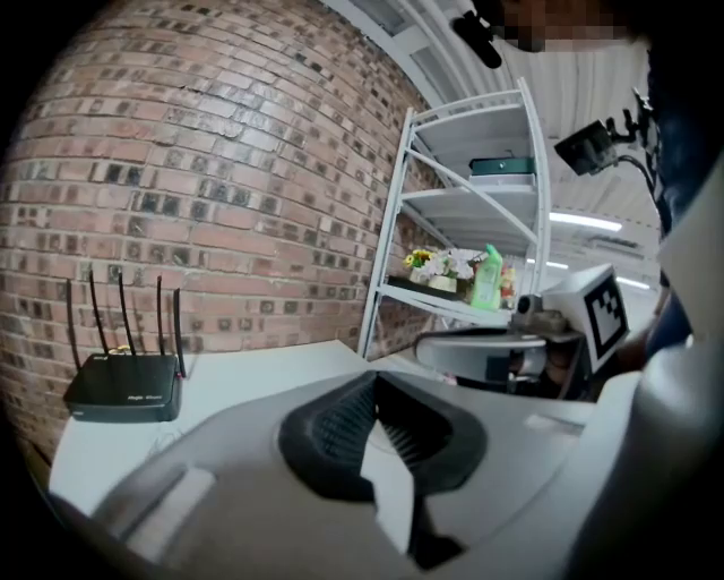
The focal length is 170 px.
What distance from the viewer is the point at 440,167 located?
53.0cm

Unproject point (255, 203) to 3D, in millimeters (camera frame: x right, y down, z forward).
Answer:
(-314, -237, 396)

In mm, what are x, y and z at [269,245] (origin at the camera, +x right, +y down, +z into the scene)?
(-288, -127, 454)

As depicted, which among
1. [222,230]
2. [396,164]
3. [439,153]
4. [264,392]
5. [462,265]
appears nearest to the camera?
[264,392]

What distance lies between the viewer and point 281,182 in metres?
0.428

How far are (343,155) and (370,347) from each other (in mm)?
881

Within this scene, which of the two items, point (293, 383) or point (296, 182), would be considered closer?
point (293, 383)

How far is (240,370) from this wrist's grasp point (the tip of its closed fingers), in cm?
45.6

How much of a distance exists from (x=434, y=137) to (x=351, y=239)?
726 mm

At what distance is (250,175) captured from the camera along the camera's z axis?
0.364 m

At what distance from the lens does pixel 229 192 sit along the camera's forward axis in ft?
1.117

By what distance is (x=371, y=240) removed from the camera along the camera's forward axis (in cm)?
72.8

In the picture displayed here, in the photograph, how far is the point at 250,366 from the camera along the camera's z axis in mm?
393

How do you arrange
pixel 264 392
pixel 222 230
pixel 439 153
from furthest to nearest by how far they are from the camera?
pixel 439 153 → pixel 222 230 → pixel 264 392

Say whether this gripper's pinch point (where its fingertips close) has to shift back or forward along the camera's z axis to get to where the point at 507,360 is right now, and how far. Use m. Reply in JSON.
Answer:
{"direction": "back", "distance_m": 0.018}

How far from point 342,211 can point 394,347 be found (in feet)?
2.735

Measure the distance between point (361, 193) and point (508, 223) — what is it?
659 mm

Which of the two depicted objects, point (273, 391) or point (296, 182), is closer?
point (273, 391)

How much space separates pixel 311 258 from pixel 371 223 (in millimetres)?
311

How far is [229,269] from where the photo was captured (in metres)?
0.389

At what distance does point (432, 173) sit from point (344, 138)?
711 mm

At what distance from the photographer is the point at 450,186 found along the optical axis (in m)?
1.083

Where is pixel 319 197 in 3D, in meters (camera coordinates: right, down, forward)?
(-0.162, -0.306, 0.524)

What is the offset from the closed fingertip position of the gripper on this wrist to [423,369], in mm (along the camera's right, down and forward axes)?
(297, 391, 739)

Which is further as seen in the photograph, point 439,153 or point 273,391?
point 439,153

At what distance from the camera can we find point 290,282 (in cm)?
52.4

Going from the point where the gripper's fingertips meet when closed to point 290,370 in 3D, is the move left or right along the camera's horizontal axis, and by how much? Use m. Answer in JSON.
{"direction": "left", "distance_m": 0.226}
